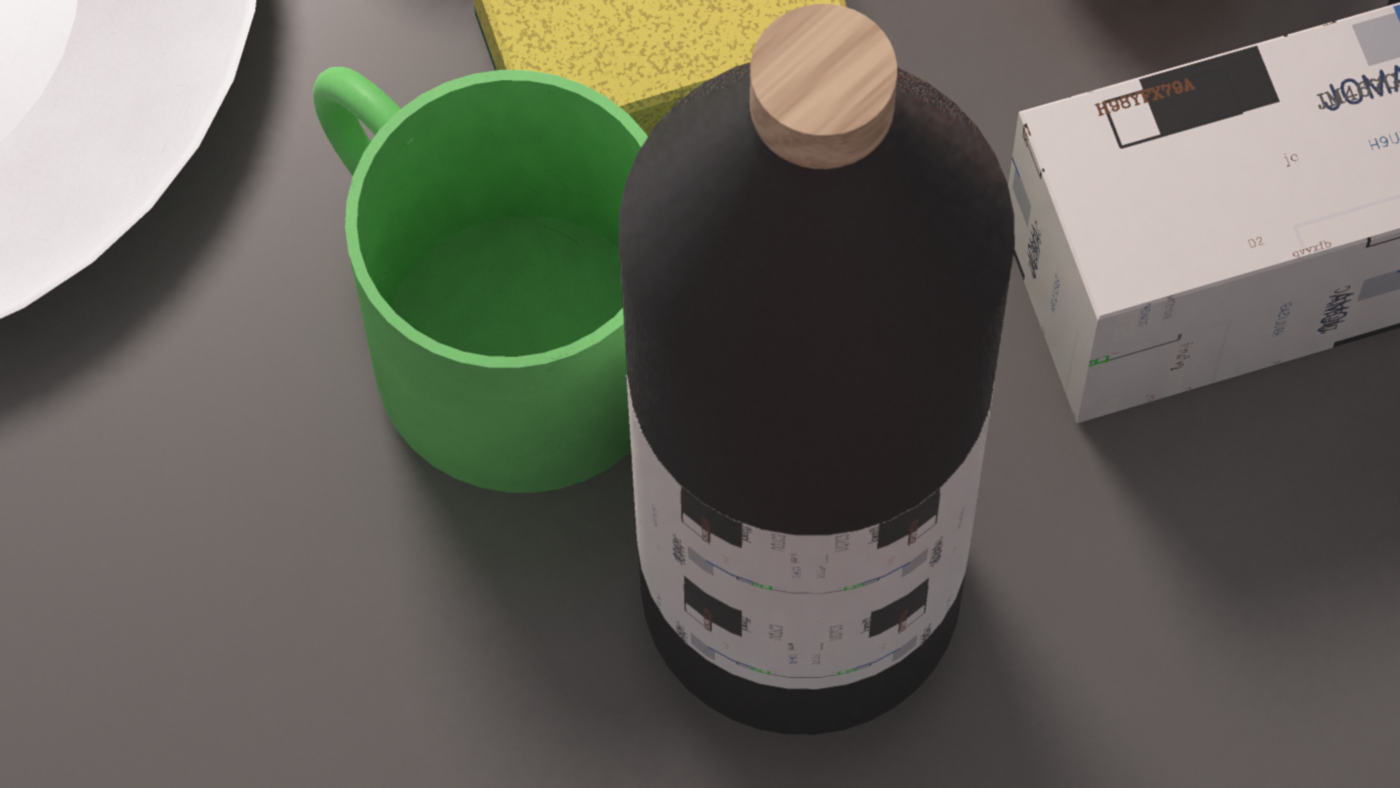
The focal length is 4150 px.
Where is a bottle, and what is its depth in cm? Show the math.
Pixel: (810, 373)
Edges: (627, 369), (995, 369)
Span in the image = 995 - 627 = 368 px
Physical span ≈ 8.4 cm
Distance from the camera = focal length × physical span / span in the image = 4150 × 8.4 / 368 = 94.7 cm
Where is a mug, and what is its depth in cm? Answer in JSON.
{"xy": [491, 269], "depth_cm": 116.7}
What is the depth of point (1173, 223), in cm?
109.4
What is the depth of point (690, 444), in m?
0.950
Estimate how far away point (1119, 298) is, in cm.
108.6
